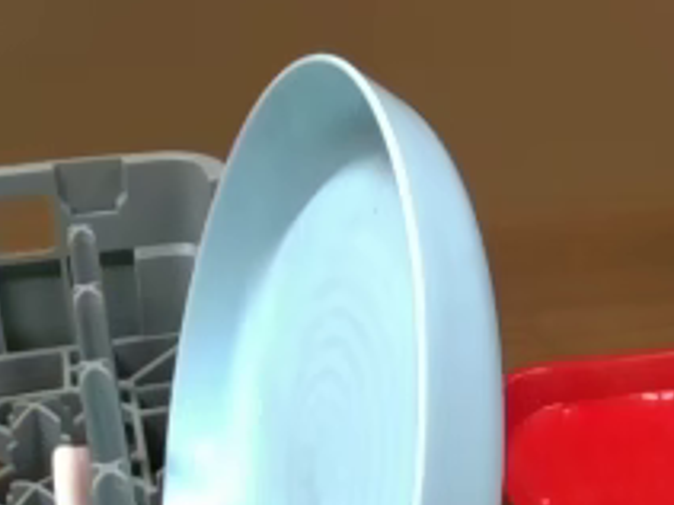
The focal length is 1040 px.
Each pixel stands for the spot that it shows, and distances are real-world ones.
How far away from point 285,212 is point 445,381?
0.138m

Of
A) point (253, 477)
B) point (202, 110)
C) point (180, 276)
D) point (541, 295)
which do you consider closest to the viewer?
point (253, 477)

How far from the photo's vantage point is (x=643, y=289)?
0.549 meters

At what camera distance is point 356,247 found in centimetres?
26.2

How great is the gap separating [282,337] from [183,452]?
5.5 cm

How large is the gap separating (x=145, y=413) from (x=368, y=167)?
190 millimetres

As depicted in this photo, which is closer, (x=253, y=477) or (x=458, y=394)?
(x=458, y=394)

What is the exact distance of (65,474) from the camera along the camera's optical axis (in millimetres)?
336

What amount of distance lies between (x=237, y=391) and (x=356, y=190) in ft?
0.280

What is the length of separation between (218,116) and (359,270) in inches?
14.32

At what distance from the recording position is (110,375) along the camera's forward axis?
0.342 meters

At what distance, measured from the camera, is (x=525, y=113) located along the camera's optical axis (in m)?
0.636

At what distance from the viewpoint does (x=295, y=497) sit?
0.923 ft

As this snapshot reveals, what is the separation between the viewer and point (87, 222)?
45.8 centimetres

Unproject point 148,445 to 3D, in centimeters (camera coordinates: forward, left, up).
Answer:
(39.2, 7.2, -7.4)

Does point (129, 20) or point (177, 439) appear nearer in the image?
point (177, 439)

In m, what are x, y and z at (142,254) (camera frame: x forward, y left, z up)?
(0.462, 0.086, -0.001)

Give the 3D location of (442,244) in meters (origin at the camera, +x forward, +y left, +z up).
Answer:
(0.176, -0.018, 0.001)

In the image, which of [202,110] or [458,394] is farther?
[202,110]

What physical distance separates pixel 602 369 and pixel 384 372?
236mm

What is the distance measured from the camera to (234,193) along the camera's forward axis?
0.979 ft

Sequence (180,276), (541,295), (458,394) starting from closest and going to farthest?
1. (458,394)
2. (180,276)
3. (541,295)

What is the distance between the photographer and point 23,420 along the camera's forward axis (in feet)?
1.274
